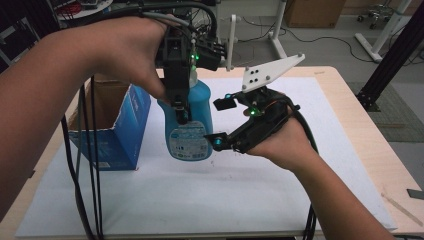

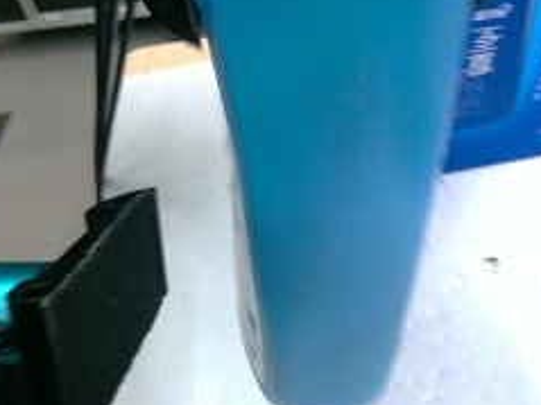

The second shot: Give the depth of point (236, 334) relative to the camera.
Estimated at 29.7 centimeters.
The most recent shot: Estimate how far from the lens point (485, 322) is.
Somewhere near 28.2 centimeters.
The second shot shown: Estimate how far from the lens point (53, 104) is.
It's 158.1 centimeters away.
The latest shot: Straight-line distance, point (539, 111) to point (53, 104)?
They're about 154.0 centimeters apart.
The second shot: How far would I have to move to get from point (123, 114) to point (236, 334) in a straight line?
Approximately 25.8 centimeters.
